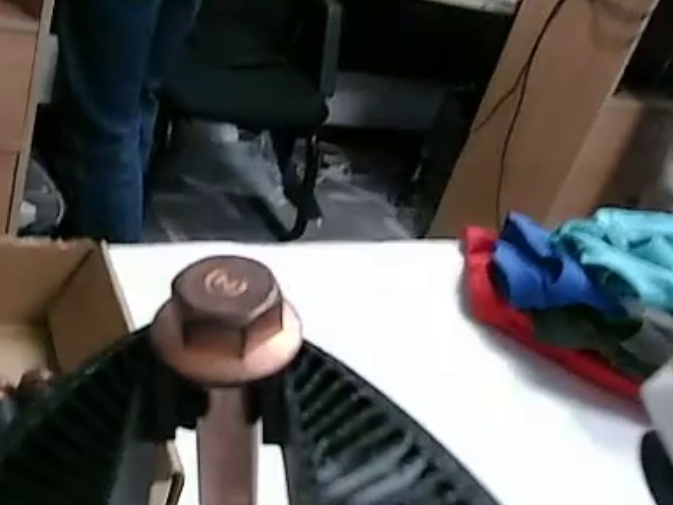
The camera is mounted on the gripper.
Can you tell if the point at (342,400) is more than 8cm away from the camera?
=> Yes
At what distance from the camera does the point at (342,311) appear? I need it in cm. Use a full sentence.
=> The point at (342,311) sits 50.0cm from the camera.
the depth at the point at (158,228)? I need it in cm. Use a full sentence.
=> Along the camera's viewing axis, the point at (158,228) is 193.4cm out.
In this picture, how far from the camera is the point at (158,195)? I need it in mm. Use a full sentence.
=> Relative to the camera, the point at (158,195) sits at a depth of 2080mm.
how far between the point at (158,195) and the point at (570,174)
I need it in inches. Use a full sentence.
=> Measured point to point, the point at (158,195) and the point at (570,174) are 40.6in apart.
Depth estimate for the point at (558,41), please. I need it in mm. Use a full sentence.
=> The point at (558,41) sits 1896mm from the camera.
